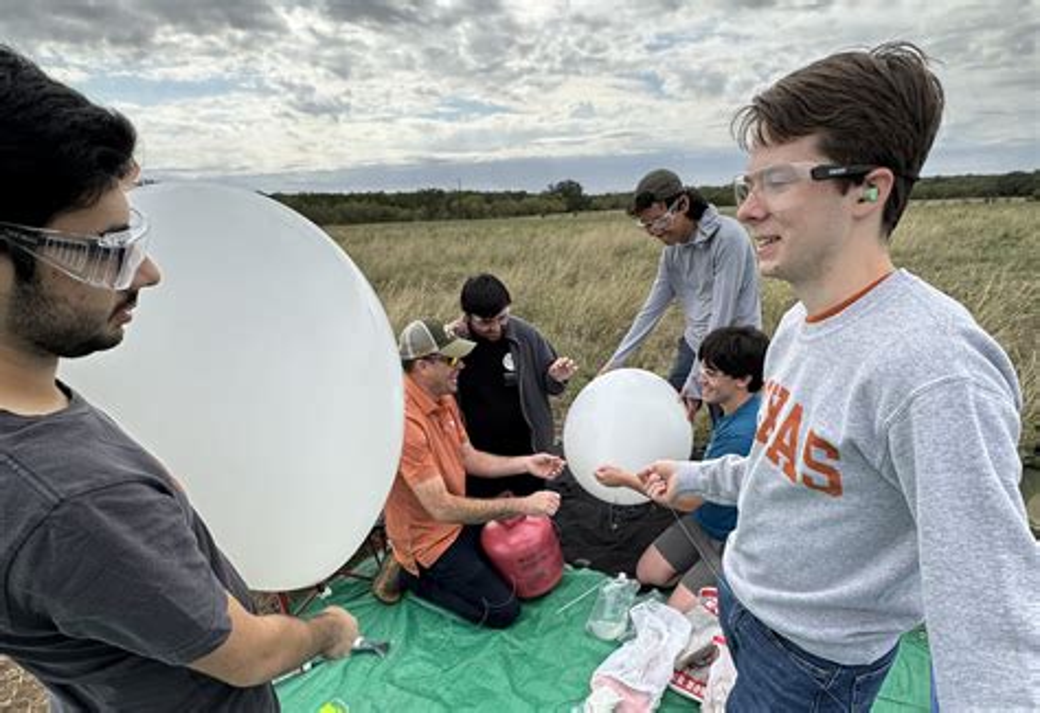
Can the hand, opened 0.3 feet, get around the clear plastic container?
No
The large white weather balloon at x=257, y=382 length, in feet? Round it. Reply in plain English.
It's about 3 feet long.
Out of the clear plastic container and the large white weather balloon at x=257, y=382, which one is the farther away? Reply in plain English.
The clear plastic container, by depth.
